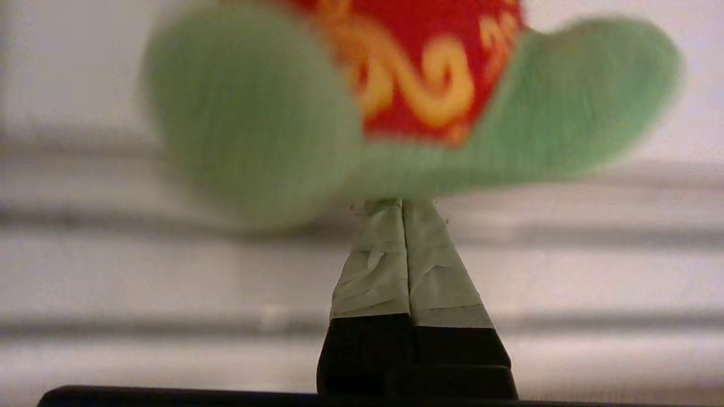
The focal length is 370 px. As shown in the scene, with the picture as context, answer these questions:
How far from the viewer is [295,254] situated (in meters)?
0.13

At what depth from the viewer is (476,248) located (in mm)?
144

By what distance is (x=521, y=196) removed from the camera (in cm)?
14.2

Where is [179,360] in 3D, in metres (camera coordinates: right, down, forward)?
(-0.068, 0.057, 0.135)

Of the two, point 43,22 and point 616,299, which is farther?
point 616,299

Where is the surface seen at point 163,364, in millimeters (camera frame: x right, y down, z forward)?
(-73, 58, 134)

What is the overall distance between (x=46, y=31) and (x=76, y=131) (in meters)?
0.03

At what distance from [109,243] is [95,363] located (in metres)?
0.05

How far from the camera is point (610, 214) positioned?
0.490 ft

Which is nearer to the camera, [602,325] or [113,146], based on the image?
[113,146]

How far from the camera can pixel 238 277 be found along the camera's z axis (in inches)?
5.19

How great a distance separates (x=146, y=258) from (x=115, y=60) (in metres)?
0.06

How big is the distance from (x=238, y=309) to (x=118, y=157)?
6.5 centimetres

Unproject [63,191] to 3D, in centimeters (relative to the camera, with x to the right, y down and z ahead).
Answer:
(-9.6, -0.5, 11.6)

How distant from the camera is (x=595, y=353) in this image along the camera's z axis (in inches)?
6.46

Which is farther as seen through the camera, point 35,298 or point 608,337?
point 608,337

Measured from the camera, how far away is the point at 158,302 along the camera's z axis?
129 mm

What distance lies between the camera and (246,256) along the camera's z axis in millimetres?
130

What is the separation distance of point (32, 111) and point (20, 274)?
2.13 inches

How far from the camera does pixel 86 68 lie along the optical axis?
4.32 inches
